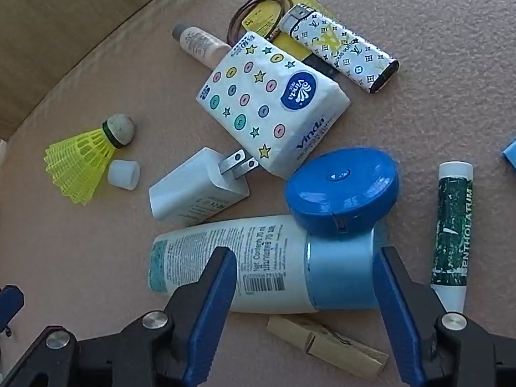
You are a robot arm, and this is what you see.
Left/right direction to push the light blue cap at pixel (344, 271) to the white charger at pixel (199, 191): left.
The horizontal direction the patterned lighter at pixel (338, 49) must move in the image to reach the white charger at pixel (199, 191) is left.
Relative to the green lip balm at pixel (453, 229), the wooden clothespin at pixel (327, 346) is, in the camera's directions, 0.05 meters left, 0.06 meters down and 0.02 meters forward.
